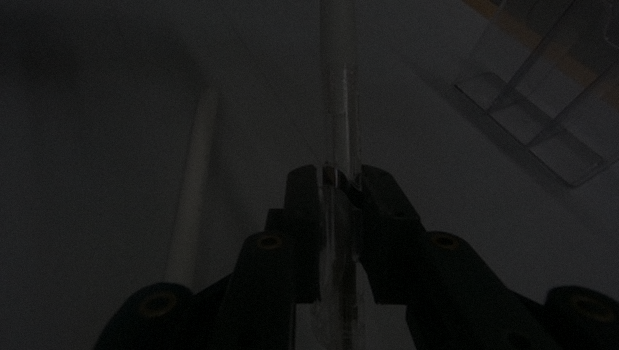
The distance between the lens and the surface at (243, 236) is 17.1 cm.
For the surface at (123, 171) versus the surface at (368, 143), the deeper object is the surface at (368, 143).
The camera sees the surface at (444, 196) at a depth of 20.8 cm.
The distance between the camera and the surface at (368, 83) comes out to 26.8 cm.
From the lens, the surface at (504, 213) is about 20.7 cm away.
